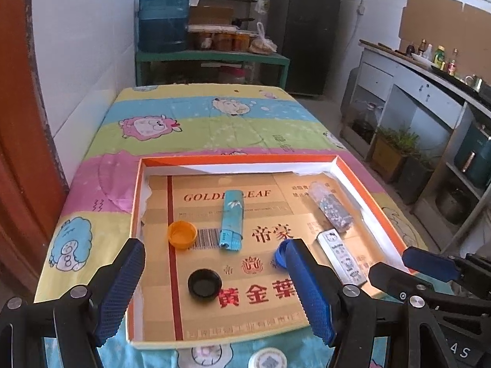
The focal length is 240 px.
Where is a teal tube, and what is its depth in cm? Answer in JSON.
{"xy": [231, 219], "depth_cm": 25.9}
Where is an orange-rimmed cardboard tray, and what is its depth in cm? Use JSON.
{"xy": [137, 207], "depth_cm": 25.1}
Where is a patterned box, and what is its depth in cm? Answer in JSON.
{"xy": [331, 207], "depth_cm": 28.0}
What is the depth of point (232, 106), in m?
0.56
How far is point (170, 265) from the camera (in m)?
0.22
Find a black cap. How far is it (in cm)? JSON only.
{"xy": [204, 284], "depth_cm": 20.4}
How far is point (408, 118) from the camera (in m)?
1.23
